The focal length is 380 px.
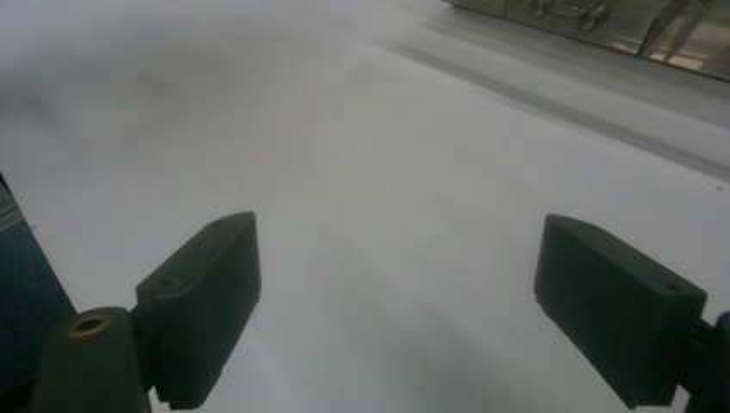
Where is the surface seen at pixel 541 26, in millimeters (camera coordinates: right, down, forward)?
(126, -127, 263)

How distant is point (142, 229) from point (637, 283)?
199 millimetres

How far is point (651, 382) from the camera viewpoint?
2.67 inches

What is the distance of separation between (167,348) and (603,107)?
238 millimetres

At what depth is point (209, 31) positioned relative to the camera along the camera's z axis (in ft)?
1.011

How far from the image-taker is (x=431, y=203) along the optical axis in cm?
18.0

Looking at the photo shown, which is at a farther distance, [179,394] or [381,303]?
[381,303]

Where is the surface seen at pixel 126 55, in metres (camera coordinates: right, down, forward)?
(-0.189, -0.120, 0.295)

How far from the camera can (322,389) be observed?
133 millimetres

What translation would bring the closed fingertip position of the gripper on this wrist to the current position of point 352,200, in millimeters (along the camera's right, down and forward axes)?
(-15, -9, 73)

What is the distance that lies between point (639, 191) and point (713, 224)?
2.9cm

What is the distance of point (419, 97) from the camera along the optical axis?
23.2 cm

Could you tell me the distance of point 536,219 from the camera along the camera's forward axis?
169mm

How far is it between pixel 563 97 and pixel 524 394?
0.171m

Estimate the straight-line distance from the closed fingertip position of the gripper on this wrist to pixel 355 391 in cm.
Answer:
6.3

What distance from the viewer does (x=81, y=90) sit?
270 mm

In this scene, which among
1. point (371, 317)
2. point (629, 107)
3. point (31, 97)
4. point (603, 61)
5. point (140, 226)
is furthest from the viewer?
point (31, 97)

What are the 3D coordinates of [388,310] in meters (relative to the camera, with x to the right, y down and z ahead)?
(0.009, 0.042, 0.149)

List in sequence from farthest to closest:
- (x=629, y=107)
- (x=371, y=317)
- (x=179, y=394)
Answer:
(x=629, y=107) → (x=371, y=317) → (x=179, y=394)

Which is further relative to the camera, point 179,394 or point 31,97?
point 31,97

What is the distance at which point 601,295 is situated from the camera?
3.01 inches

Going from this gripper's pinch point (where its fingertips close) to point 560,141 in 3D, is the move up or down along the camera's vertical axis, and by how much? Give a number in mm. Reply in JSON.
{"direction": "up", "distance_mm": 41}

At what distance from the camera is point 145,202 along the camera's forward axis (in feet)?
0.644

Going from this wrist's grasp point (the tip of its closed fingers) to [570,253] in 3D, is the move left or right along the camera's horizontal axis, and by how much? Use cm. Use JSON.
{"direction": "right", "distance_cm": 3.8}

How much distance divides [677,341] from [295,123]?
7.95 inches

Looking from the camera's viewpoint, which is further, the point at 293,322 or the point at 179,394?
the point at 293,322

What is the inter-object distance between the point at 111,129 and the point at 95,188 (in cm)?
5.2
